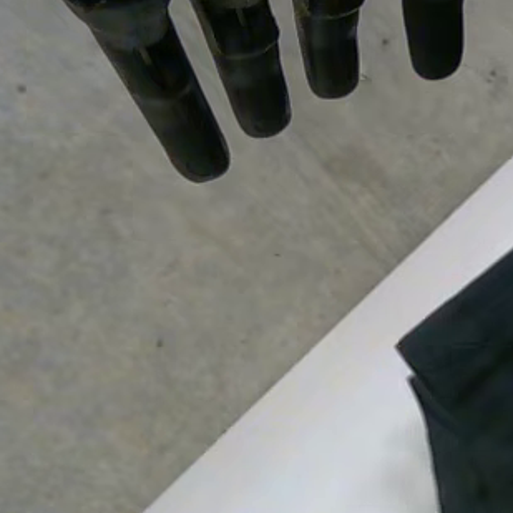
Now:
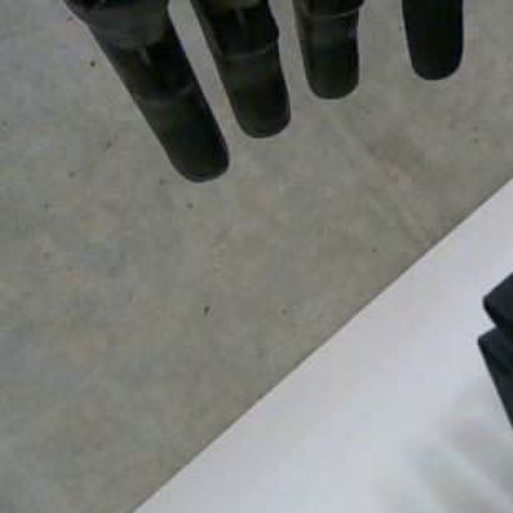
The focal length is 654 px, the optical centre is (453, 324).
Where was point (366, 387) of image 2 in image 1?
[327, 420]
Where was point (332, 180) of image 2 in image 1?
[288, 200]
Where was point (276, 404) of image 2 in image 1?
[238, 440]
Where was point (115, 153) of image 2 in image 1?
[51, 183]
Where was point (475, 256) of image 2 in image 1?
[440, 273]
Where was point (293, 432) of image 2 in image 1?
[252, 471]
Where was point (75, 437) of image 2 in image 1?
[22, 488]
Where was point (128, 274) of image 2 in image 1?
[72, 311]
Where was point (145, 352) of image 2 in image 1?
[95, 393]
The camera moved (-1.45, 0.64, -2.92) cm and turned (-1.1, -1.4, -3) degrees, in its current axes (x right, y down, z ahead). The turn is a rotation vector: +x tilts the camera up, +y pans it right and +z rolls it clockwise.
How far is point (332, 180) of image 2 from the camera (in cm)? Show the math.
In image 1: (288, 200)
Lens distortion: small
Corrected for the turn = (288, 200) rotated by (1.1, 1.4, 3) degrees = (311, 180)
Parallax in x = 311 - 332 = -21 px
Pixels from centre = 311 - 453 = -142 px
Depth = (focal length × move right - pixels from centre × move ahead) / parallax = (654 × (-1.45) - (-142) × (-2.92)) / (-21) = (-948.3 - 414.64) / (-21) = -1362.94 / (-21) = 64.9 cm
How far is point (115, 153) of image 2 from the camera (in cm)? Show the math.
In image 1: (51, 183)
Lens distortion: small
Corrected for the turn = (51, 183) rotated by (1.1, 1.4, 3) degrees = (79, 152)
Parallax in x = 79 - 115 = -36 px
Pixels from centre = 79 - 453 = -374 px
Depth = (focal length × move right - pixels from centre × move ahead) / parallax = (654 × (-1.45) - (-374) × (-2.92)) / (-36) = (-948.3 - 1092.08) / (-36) = -2040.38 / (-36) = 56.7 cm
